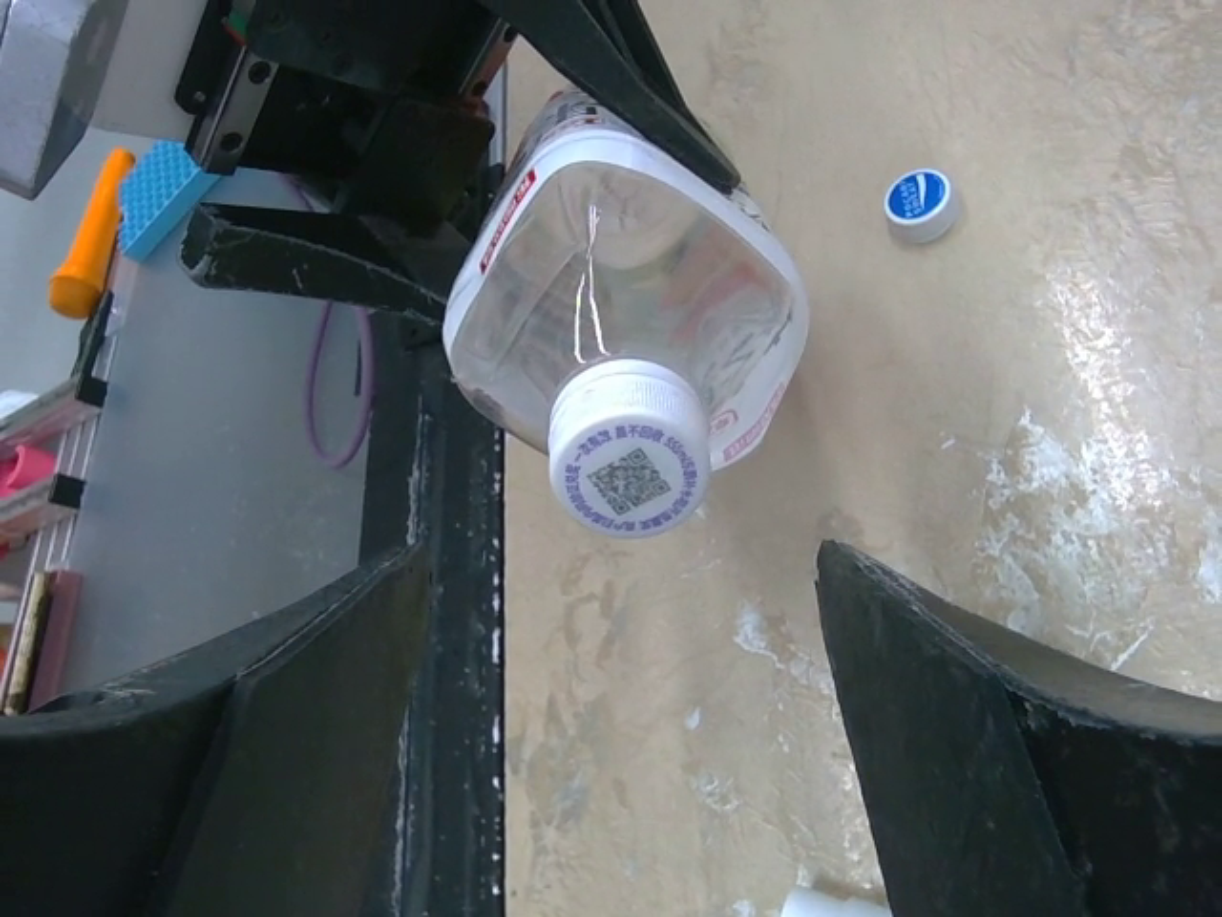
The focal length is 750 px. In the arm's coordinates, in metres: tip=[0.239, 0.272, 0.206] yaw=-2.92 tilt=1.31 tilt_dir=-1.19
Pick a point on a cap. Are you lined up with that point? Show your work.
Cap: pixel (629, 451)
Where the gripper would land, going straight down: (619, 560)
Offset right in the image ≈ 0.014 m
Offset up in the image ≈ 0.012 m
Image right, in the arm's axes = (cos(yaw), sin(yaw)) = (cos(-2.92), sin(-2.92)) = (-0.976, -0.220)
Image up, in the arm's axes = (-sin(yaw), cos(yaw)) = (0.220, -0.976)
Move = offset right · image right + offset up · image up = 0.014 · (-0.976, -0.220) + 0.012 · (0.220, -0.976) = (-0.011, -0.015) m
Target = tip + move = (0.239, 0.272) + (-0.011, -0.015) = (0.228, 0.257) m
Length of the move = √((-0.011)² + (-0.015)²) = 0.019 m
Lined up (within 0.02 m)? 0.019 < 0.02, so yes
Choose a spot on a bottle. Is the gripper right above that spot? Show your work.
Bottle: pixel (631, 268)
Where the gripper would land, going straight down: (619, 560)
Offset right in the image ≈ 0.009 m
Offset up in the image ≈ 0.059 m
Image right, in the arm's axes = (cos(yaw), sin(yaw)) = (cos(-2.92), sin(-2.92)) = (-0.976, -0.220)
Image up, in the arm's axes = (-sin(yaw), cos(yaw)) = (0.220, -0.976)
Move = offset right · image right + offset up · image up = 0.009 · (-0.976, -0.220) + 0.059 · (0.220, -0.976) = (0.004, -0.060) m
Target = tip + move = (0.239, 0.272) + (0.004, -0.060) = (0.243, 0.212) m
Length of the move = √(0.004² + (-0.060)²) = 0.060 m
Lined up (within 0.02 m)? 0.060 ≥ 0.02, so no
